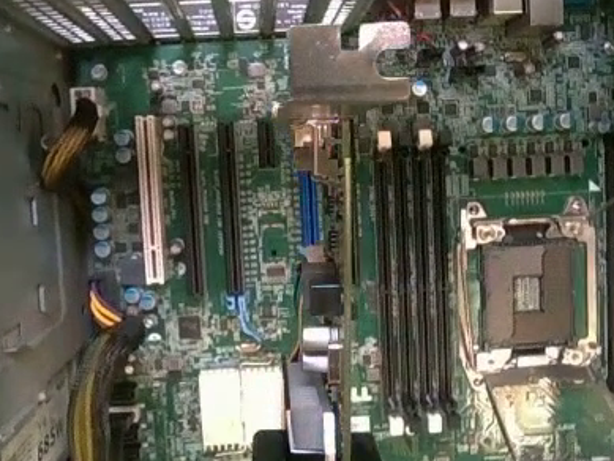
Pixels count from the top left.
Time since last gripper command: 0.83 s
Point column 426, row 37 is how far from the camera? 324 millimetres
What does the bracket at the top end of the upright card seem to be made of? Shiny metal
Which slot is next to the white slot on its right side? A long black slot is next to the white slot on its right.
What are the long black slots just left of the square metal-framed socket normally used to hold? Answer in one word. Memory
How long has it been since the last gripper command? 0.83 s
